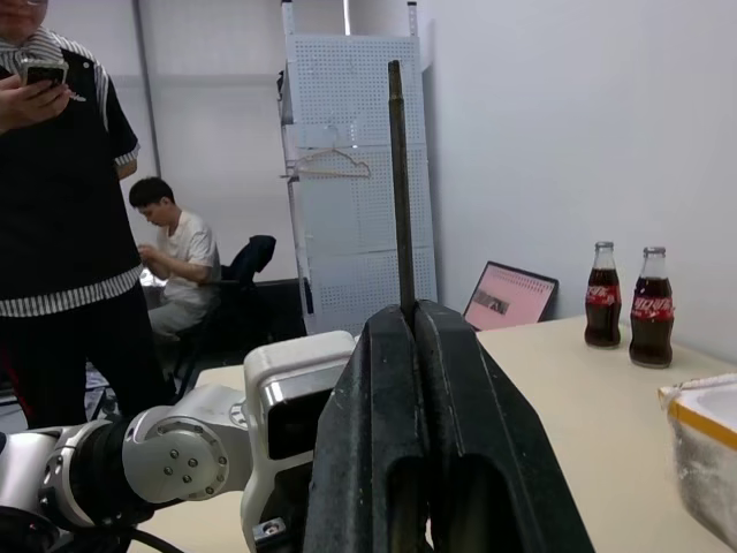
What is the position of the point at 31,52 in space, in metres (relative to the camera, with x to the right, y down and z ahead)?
(-0.690, -0.468, 0.934)

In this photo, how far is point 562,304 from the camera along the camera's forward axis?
1.034 m

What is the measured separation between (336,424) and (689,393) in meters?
0.428

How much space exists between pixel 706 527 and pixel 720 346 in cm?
39.5

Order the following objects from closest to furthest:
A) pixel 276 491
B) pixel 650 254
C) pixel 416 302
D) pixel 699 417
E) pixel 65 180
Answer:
pixel 416 302, pixel 276 491, pixel 699 417, pixel 650 254, pixel 65 180

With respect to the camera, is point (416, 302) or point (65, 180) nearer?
point (416, 302)

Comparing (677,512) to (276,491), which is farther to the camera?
(677,512)

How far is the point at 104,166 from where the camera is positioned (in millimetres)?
1001

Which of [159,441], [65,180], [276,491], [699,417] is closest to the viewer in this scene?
[276,491]

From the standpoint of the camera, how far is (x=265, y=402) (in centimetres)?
16.1

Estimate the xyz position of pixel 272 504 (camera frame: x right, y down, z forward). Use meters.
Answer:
(-0.036, 0.090, 0.178)

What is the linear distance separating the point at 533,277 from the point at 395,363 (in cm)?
115.6

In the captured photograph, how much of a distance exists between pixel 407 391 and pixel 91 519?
27.2cm

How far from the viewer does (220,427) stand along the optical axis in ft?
0.807

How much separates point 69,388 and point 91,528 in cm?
98.0

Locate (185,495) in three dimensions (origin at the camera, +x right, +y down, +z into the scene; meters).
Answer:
(-0.098, 0.122, 0.249)

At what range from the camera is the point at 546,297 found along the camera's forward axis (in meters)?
1.078

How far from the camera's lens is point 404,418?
0.062 m

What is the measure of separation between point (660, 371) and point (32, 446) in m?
0.709

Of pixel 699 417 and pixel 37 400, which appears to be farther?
pixel 37 400

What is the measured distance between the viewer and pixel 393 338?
0.078 metres

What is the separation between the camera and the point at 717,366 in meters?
0.624

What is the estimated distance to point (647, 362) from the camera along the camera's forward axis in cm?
63.5
